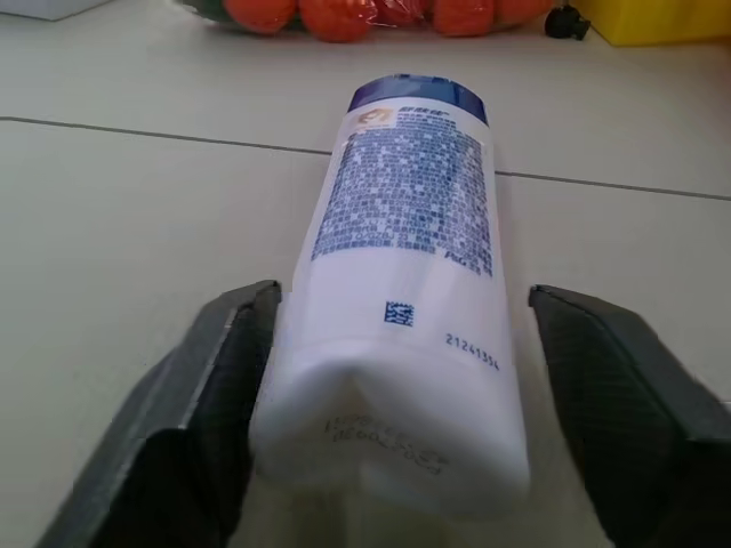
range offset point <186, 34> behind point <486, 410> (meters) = 0.206
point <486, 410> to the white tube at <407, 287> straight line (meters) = 0.024
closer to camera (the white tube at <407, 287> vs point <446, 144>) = white tube at <407, 287>
